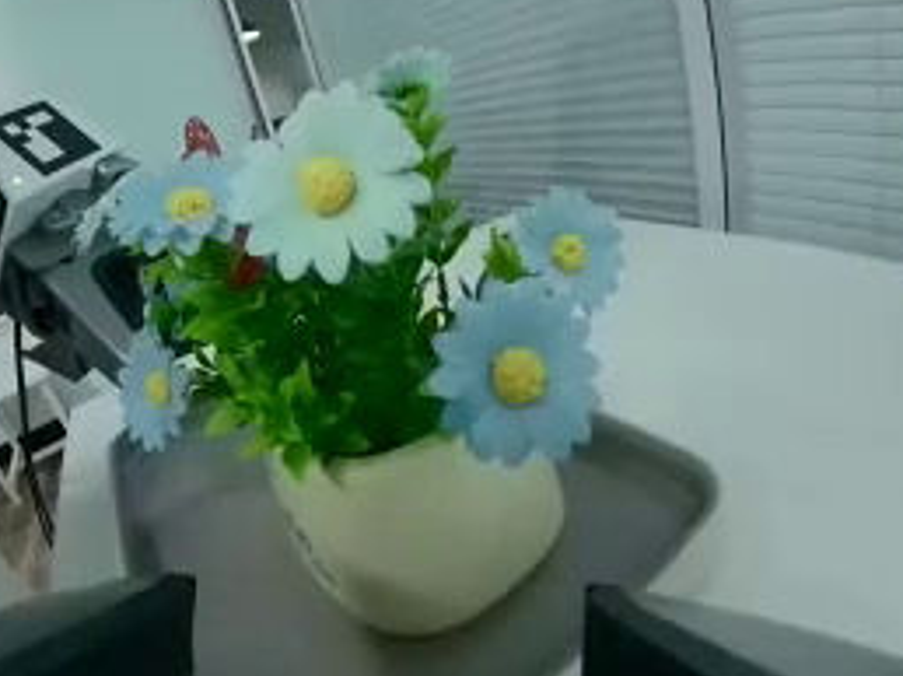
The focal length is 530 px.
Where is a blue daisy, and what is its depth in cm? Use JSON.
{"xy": [152, 380], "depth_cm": 14.6}
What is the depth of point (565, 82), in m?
0.67
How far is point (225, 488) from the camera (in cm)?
28.8
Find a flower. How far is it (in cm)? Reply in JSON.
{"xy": [516, 369], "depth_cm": 10.6}
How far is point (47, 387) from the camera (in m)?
1.97
